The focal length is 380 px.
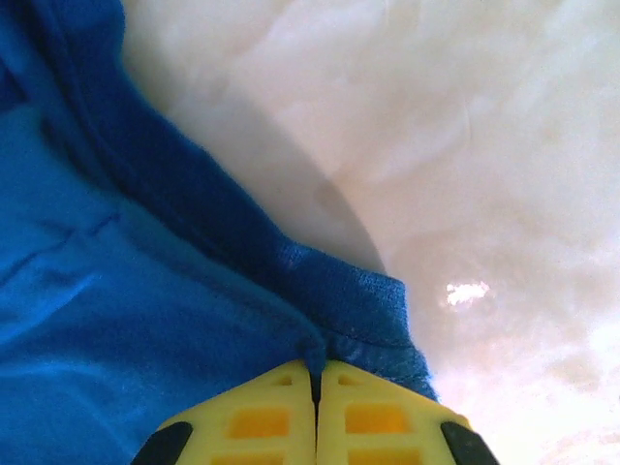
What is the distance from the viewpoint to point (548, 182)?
8.6cm

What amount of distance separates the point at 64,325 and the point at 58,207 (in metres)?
0.034

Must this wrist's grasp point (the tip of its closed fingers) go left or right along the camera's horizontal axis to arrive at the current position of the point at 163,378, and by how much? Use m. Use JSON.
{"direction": "left", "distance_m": 0.041}

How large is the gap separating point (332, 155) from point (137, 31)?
0.053 meters

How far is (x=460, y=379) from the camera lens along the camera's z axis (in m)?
0.104

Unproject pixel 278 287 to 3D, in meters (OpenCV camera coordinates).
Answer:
(-0.008, 0.013, 0.097)

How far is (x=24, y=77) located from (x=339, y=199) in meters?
0.078

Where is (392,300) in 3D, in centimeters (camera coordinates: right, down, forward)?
(2.1, 1.6, 9.6)

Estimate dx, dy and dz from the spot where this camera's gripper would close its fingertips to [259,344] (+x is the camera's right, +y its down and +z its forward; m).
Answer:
(-0.014, -0.008, 0.005)

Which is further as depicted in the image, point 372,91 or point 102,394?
point 102,394

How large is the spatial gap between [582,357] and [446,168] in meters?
0.063

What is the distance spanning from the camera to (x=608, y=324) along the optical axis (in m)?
0.095

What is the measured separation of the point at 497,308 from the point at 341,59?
0.072 meters

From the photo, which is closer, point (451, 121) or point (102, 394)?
point (451, 121)

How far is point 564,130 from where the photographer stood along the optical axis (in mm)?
83

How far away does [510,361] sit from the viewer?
3.97 inches

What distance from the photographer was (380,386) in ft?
0.248

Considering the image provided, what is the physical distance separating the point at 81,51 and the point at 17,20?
1.5cm

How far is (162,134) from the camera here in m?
0.091

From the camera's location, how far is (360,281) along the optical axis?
95mm

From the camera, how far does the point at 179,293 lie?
0.316 feet

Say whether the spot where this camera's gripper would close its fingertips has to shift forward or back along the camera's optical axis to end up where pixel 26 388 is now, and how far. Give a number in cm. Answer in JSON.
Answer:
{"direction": "forward", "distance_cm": 2.1}

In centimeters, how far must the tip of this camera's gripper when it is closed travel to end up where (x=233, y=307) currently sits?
2.7

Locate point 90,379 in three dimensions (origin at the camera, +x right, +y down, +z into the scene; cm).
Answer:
(-6.3, 4.1, 10.8)
